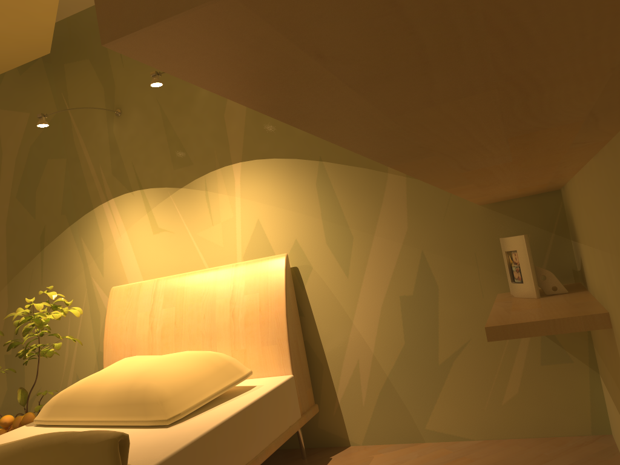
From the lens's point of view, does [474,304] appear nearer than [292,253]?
Yes

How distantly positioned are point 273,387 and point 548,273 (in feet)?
3.56

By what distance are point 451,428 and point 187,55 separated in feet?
7.38

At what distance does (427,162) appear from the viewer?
2.42 ft

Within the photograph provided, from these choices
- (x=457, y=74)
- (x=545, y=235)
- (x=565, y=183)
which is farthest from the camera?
(x=545, y=235)

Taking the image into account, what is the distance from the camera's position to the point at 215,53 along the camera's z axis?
26 centimetres

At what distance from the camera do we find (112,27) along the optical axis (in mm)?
227

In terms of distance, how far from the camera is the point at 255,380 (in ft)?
7.43

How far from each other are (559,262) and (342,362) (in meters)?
0.99

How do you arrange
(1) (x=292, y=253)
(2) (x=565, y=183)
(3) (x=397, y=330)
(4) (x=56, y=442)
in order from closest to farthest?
(4) (x=56, y=442), (2) (x=565, y=183), (3) (x=397, y=330), (1) (x=292, y=253)

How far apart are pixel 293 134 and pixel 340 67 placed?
2185 millimetres

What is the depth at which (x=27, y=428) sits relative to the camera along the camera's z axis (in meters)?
2.14

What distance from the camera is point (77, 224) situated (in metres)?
2.95

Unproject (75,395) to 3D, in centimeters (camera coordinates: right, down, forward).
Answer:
(-90, 63, 208)

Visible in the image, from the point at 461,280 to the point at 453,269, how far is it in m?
0.05

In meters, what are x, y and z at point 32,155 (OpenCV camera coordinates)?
(-1.59, -0.44, 3.07)

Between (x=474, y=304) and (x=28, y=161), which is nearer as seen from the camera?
(x=474, y=304)

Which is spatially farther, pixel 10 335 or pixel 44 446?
pixel 10 335

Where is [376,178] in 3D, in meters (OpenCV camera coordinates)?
(0.29, -0.23, 2.32)

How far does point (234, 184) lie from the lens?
2581 mm

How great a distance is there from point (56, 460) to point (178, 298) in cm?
128

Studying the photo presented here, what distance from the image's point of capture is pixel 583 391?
2034 mm

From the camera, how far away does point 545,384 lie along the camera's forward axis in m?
2.08
